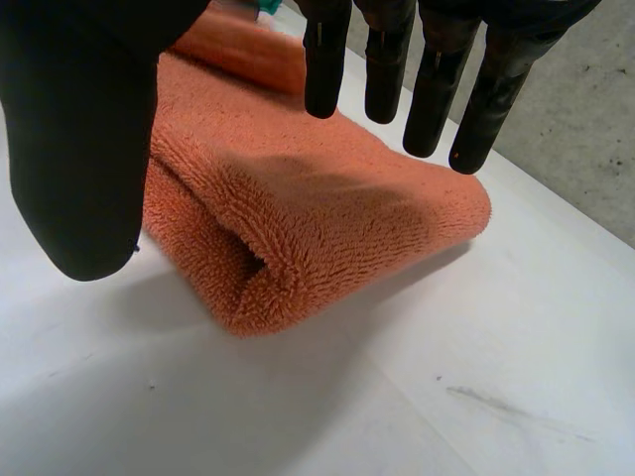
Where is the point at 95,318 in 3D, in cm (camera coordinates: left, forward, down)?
(6.8, 12.1, 2.6)

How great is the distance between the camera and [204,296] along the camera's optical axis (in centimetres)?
13.8

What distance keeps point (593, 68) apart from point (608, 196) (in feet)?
0.572

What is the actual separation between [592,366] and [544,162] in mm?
432

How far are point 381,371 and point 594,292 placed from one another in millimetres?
271

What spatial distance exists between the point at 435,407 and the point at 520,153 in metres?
0.552

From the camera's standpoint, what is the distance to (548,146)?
1.871 ft

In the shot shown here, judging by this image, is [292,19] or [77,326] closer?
[77,326]

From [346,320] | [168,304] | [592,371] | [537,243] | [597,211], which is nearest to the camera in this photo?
[168,304]

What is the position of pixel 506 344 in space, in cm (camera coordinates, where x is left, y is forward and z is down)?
(-10.3, 20.9, 5.9)

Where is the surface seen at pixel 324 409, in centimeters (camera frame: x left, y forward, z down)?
(-0.4, 13.2, 5.9)

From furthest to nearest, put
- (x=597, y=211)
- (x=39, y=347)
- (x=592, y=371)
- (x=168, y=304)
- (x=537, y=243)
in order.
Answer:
(x=597, y=211) → (x=537, y=243) → (x=592, y=371) → (x=168, y=304) → (x=39, y=347)

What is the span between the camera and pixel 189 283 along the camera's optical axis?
0.481 ft

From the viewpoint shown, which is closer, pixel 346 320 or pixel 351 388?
pixel 351 388

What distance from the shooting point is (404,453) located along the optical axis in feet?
0.433

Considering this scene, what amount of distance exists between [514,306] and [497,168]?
0.332m

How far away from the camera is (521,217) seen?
1.285 feet

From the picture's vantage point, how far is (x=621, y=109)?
51.0cm

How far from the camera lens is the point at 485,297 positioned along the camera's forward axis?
23.6 centimetres

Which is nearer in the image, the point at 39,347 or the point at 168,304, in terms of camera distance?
the point at 39,347

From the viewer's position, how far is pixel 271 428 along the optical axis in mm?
119

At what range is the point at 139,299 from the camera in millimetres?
133

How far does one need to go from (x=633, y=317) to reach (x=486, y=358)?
22.4cm
